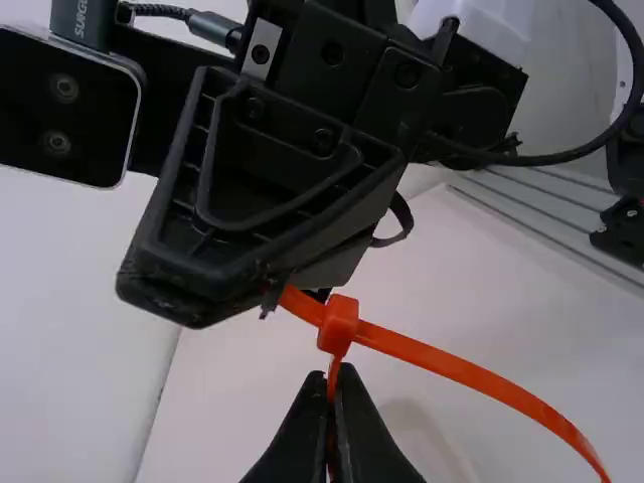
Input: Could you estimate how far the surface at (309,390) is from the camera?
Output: 7.8 cm
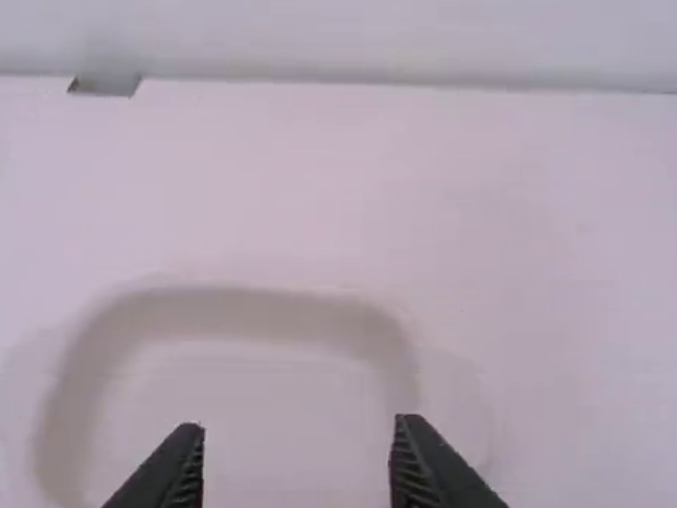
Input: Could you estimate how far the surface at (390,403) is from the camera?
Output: 31.6 cm
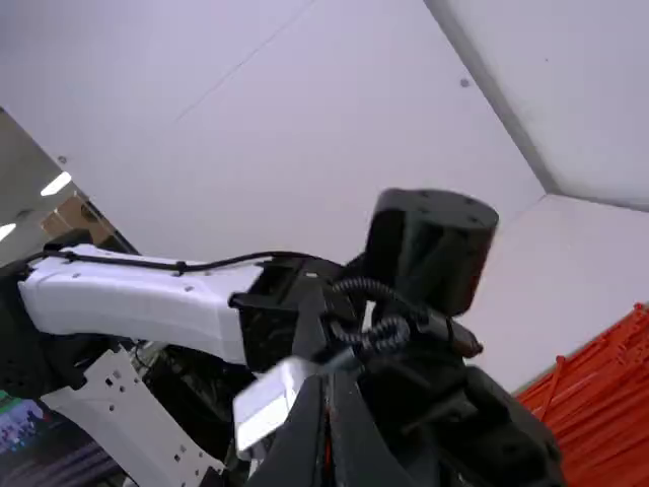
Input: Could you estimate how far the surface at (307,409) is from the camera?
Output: 7.3 cm
